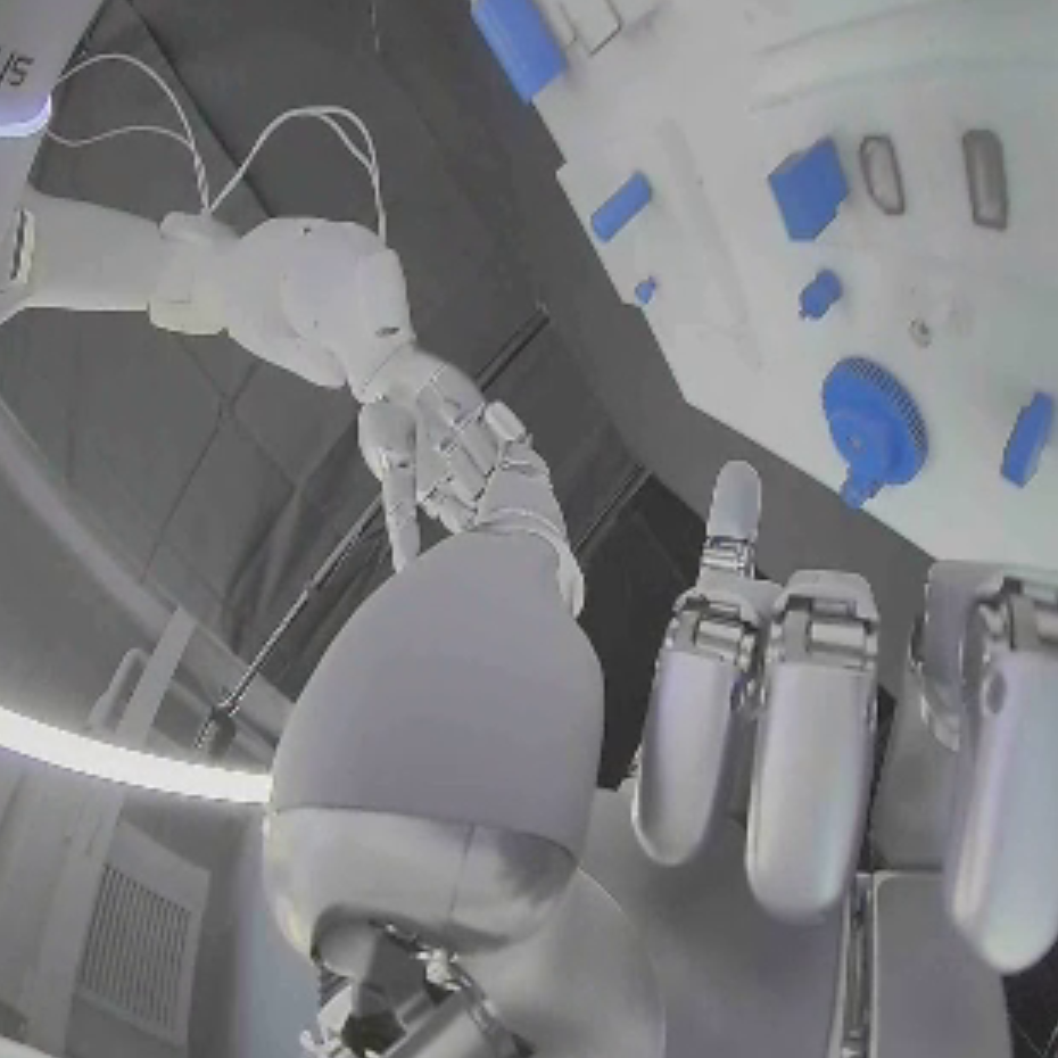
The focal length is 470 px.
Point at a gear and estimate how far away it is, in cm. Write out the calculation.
Location: (868, 418)
Opposite edges: (858, 355), (890, 484)
Size in the image = √((890 − 858)² + (484 − 355)²) = 133 px
Actual size ≈ 5.5 cm
Depth = focal length × actual size / size in the image = 470 × 5.5 / 133 = 19.4 cm
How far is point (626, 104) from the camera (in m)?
0.214
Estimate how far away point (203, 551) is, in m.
1.021
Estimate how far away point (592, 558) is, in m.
1.261
